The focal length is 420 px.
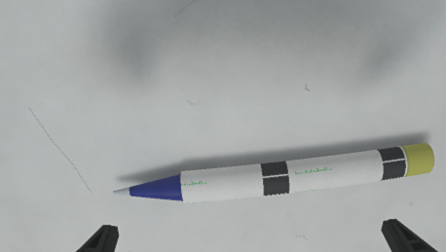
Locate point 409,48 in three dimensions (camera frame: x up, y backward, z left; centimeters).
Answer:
(3.3, -16.6, -8.0)

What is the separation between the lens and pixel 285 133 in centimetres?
18.1

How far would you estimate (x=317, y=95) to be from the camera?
17.4cm

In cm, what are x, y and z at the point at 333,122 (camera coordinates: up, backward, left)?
(0.1, -18.0, -4.8)

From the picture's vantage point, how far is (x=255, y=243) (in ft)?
0.684

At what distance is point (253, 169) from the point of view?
0.584ft

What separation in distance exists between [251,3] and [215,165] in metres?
0.073

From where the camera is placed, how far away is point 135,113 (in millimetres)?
175

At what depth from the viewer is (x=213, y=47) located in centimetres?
16.4

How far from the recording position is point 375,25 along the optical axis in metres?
0.161

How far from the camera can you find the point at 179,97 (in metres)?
0.172

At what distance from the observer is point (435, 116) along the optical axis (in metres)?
0.180

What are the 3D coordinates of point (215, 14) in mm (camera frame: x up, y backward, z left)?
(43, -158, 3)
